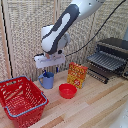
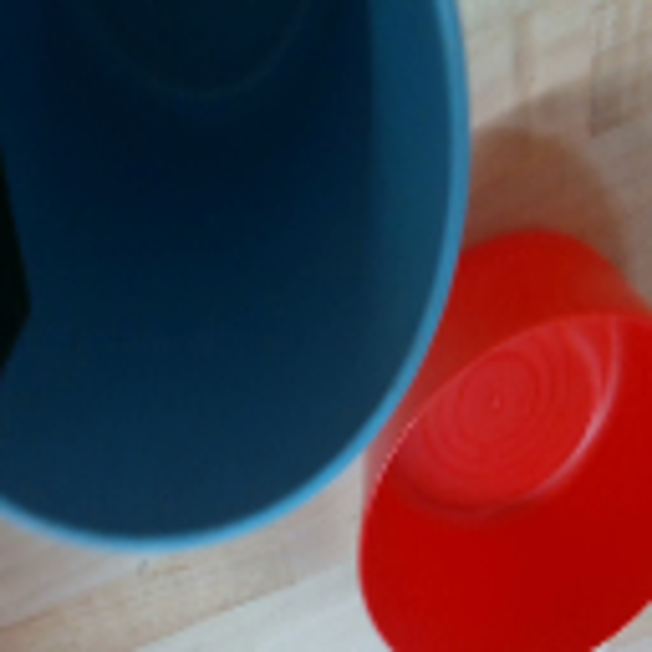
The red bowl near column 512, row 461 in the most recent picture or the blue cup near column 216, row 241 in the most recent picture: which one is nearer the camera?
blue cup

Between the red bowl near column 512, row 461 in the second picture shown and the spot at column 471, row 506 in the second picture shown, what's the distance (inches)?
0.8

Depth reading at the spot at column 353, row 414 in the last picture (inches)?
3.7

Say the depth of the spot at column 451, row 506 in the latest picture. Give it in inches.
9.8

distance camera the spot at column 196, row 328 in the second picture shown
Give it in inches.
4.9

